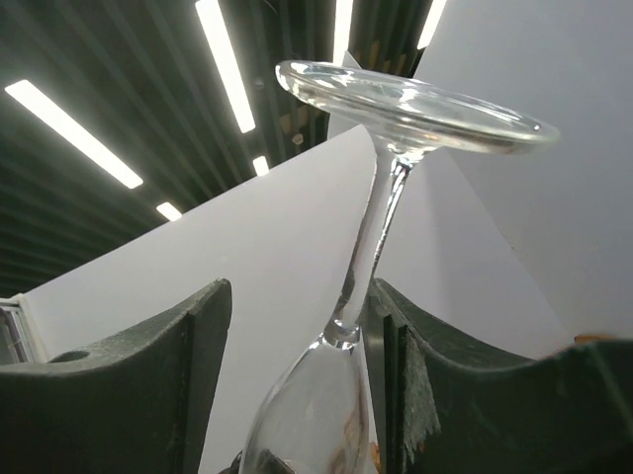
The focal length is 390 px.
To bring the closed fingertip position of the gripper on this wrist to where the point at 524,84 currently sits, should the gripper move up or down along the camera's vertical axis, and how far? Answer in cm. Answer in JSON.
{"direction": "up", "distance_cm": 27.4}

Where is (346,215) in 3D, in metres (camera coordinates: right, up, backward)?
(0.068, 0.058, -0.905)

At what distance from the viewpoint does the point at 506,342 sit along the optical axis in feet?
2.70

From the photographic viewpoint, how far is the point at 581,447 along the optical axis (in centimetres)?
3.7

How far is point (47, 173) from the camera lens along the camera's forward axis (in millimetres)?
2302

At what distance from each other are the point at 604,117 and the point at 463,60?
295 millimetres

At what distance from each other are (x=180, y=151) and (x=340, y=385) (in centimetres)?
286.3

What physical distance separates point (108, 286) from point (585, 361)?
99.9 cm

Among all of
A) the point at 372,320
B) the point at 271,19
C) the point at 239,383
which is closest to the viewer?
the point at 372,320

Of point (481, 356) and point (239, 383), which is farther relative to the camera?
point (239, 383)

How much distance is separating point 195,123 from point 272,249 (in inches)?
77.98

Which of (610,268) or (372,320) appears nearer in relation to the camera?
(372,320)

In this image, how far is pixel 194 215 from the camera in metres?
0.93

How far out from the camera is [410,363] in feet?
0.27

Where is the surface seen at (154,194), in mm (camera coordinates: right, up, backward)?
(-1285, 370, -3066)

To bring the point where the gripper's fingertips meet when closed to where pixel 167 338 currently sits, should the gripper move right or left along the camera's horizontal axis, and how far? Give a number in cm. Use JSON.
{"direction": "left", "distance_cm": 2.5}

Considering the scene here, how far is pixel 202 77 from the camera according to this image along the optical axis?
2.23 metres

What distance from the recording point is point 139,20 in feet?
5.70

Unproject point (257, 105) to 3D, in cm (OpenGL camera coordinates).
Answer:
(-41.8, 95.3, -272.5)

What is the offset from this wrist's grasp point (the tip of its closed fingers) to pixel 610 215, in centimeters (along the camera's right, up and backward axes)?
(46.4, 5.6, -44.8)

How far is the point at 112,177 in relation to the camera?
8.628ft

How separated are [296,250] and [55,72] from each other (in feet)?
5.40

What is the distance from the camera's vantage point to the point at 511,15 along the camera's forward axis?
59.8 cm

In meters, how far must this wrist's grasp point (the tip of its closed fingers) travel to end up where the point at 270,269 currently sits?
0.75

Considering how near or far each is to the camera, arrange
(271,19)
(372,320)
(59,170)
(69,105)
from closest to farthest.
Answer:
1. (372,320)
2. (69,105)
3. (271,19)
4. (59,170)

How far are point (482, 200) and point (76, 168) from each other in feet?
7.93

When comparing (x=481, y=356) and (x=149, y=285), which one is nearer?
(x=481, y=356)
